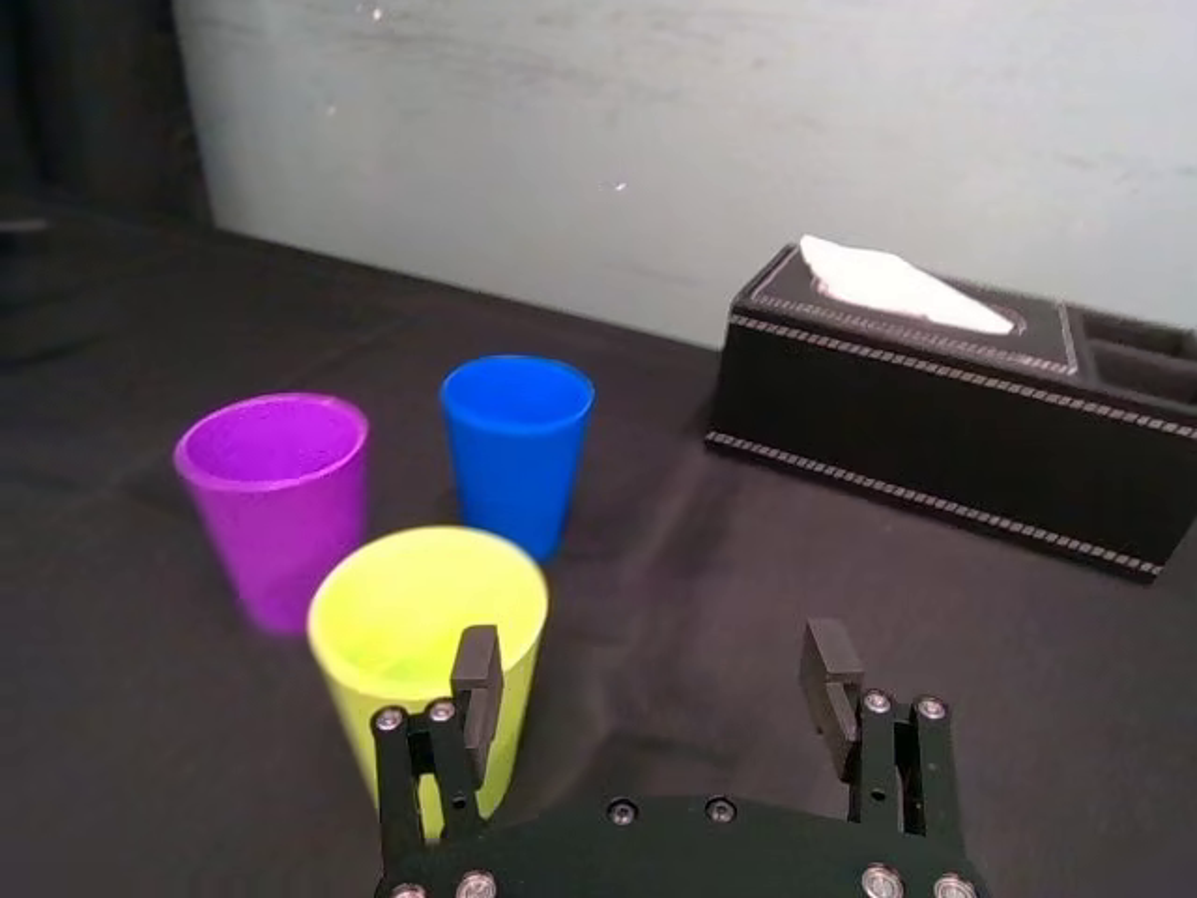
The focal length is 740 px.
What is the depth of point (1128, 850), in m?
0.247
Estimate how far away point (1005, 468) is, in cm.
36.7
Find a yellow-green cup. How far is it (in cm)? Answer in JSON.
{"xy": [416, 607], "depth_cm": 23.4}
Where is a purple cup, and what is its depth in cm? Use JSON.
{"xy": [274, 491], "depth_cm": 24.1}
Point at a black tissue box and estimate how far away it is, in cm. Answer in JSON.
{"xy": [936, 421], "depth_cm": 37.0}
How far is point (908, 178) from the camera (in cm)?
68.2
